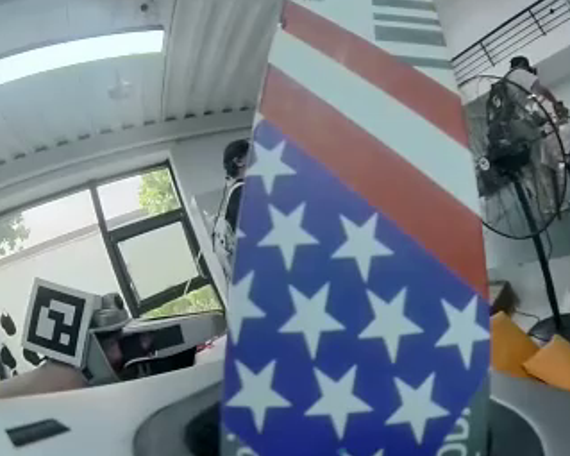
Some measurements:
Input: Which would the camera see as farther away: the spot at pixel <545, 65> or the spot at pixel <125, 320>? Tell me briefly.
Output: Looks like the spot at pixel <545, 65>.
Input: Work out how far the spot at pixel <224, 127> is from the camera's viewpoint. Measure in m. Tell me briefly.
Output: Approximately 3.32 m.
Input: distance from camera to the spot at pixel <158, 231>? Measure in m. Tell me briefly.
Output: 3.20 m, roughly.
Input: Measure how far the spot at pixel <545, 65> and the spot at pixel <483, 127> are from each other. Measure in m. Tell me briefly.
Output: It comes to 6.30 m.
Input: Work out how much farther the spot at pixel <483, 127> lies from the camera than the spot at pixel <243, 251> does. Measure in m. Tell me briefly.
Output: Estimated 0.92 m.
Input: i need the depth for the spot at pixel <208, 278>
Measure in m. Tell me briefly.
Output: Roughly 3.29 m from the viewpoint.
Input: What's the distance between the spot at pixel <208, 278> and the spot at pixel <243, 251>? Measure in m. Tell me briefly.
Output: Estimated: 3.40 m.
